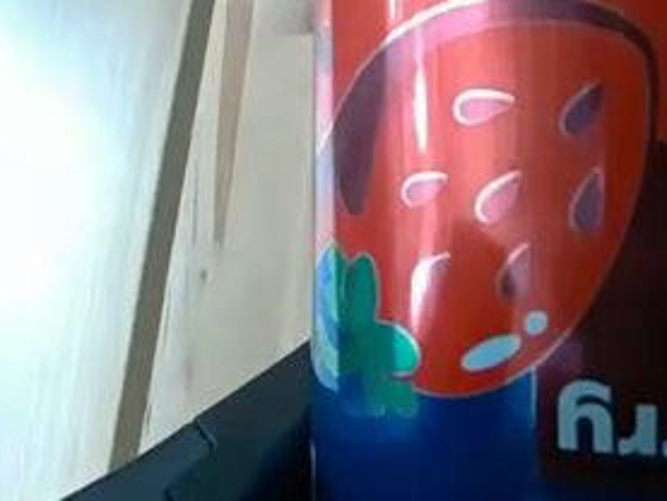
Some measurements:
Q1. what depth is pixel (124, 302) at
Answer in a sentence.
A1. Pixel (124, 302) sits 9.7 inches from the camera.

Q2. Quick check: how far is pixel (124, 302) from pixel (222, 191)? Answer in a sentence.
A2. The Euclidean distance from pixel (124, 302) to pixel (222, 191) measures 7.2 inches.

Q3. What's the distance from my viewpoint to pixel (172, 348)? Answer in a sentence.
A3. In camera coordinates, pixel (172, 348) has a depth of 16.5 inches.

